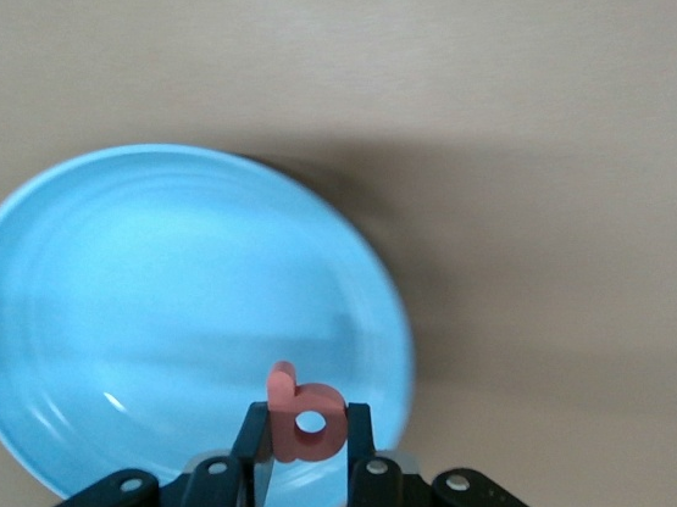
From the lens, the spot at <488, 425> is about 242 mm away.
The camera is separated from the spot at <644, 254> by 211 mm.
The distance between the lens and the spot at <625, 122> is 194 mm.
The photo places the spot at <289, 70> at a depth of 194 mm.
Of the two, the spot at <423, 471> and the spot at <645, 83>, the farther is the spot at <423, 471>.
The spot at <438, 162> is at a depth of 203 mm.
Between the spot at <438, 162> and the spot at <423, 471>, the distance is 163 mm.
